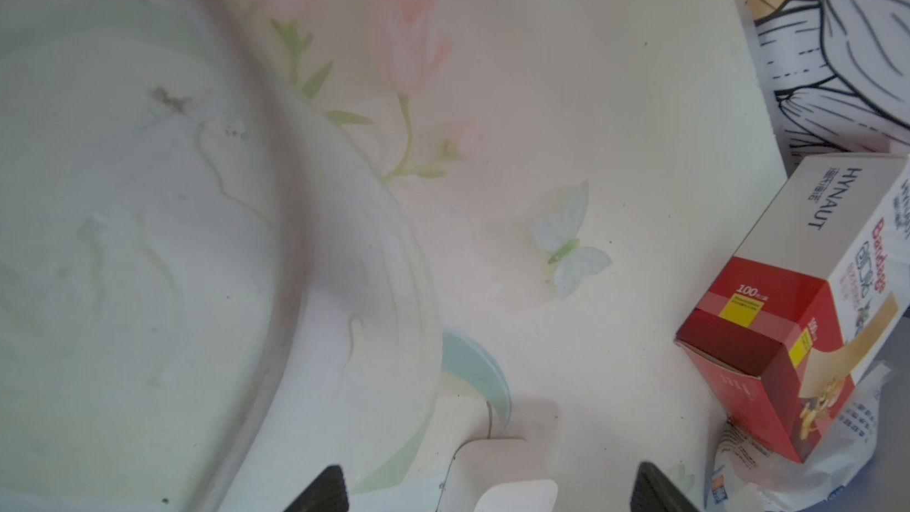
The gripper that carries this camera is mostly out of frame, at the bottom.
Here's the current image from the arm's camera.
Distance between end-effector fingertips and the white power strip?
5.7 centimetres
